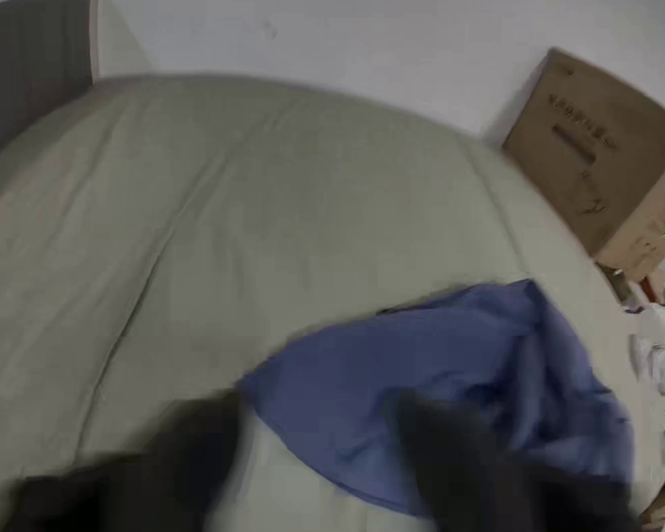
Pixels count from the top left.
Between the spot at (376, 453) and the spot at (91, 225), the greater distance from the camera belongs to the spot at (91, 225).
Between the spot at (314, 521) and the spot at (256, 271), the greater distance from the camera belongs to the spot at (256, 271).
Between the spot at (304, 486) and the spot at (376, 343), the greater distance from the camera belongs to the spot at (376, 343).
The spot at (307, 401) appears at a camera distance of 0.179m.
